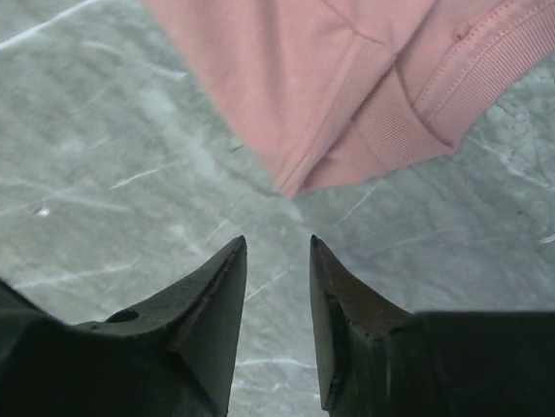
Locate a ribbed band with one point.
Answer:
[496,54]

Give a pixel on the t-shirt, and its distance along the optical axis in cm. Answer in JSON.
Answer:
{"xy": [292, 46], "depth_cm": 14.5}

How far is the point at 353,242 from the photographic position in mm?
193

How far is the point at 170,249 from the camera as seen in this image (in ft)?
0.706

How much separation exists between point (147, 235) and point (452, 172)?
0.522ft

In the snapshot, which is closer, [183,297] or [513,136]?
[183,297]

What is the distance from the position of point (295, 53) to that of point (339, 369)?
0.394ft

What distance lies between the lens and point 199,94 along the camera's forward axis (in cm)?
16.7

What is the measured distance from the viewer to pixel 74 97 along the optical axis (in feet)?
0.585

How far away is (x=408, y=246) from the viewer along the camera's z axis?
0.618 feet

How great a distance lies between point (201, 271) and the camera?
0.354ft

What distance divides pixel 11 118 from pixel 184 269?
0.381 feet

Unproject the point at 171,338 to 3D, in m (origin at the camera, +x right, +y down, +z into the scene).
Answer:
(-0.018, 0.022, 0.064)

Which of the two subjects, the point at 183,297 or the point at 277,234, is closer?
the point at 183,297

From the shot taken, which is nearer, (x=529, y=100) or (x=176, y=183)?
(x=529, y=100)

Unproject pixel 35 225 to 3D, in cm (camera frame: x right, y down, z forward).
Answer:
(-14.0, 0.9, 22.3)

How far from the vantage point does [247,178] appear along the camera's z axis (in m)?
0.184

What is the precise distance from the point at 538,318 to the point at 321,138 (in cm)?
12.8

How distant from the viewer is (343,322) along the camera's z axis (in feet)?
0.234
